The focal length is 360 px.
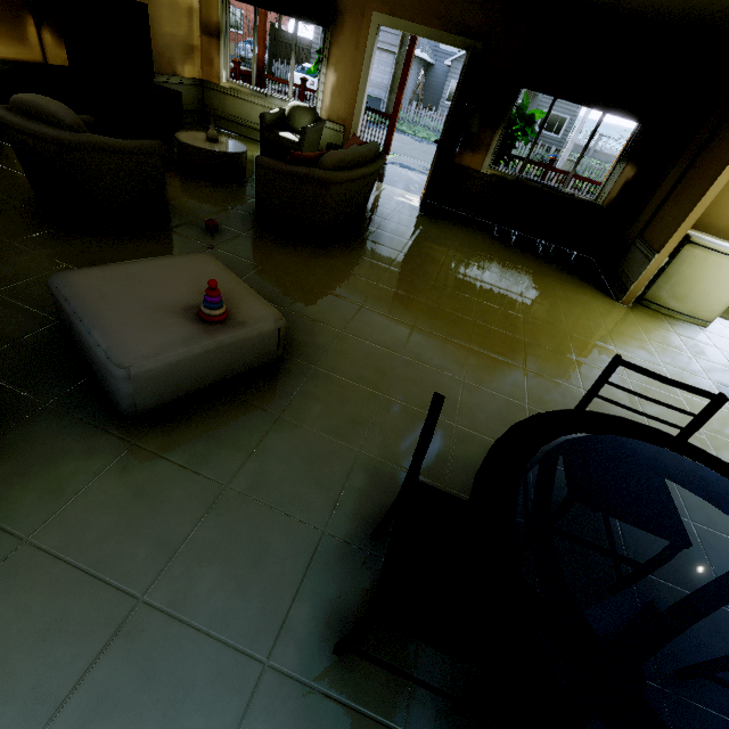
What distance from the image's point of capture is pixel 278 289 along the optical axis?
311cm

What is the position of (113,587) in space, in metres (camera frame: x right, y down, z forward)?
(-0.90, 0.80, 1.31)

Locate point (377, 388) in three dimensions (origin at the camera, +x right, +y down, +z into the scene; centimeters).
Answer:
(9, 16, 245)

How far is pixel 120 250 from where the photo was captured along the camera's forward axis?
2.99m

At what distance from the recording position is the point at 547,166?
7363mm

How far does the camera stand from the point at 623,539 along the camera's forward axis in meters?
1.99

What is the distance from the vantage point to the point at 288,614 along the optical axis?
1.37m

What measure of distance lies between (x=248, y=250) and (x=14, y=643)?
10.2 ft

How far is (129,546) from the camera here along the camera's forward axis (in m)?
1.42

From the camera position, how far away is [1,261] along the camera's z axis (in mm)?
2529

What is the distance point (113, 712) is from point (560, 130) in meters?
36.5

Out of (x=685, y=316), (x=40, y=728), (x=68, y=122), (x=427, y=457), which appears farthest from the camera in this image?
(x=685, y=316)

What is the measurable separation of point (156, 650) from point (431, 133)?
24.2m

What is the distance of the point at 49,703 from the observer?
1066 millimetres

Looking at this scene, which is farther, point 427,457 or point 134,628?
point 427,457

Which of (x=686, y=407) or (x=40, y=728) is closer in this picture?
(x=40, y=728)

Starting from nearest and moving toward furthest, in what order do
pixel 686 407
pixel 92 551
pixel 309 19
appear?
pixel 92 551 → pixel 686 407 → pixel 309 19

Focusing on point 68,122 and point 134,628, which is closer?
point 134,628

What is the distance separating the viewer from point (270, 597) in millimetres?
1396

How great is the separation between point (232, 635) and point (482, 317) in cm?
319

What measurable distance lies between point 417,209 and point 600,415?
541cm

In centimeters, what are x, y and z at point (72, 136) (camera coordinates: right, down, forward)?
(-208, -162, 259)

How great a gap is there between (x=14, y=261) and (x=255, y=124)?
5.76 metres
